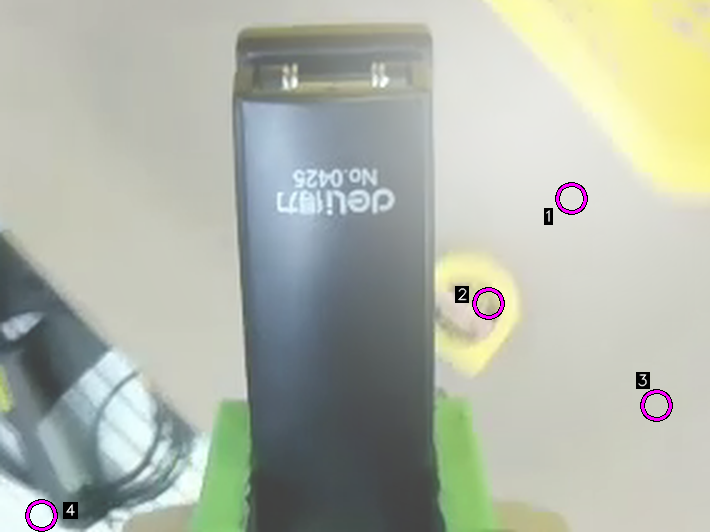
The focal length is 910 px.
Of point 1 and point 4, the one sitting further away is point 4.
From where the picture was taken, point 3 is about 53.5cm away.
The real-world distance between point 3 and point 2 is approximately 13.1cm.
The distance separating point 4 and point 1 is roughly 59.9cm.
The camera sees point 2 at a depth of 50.7cm.
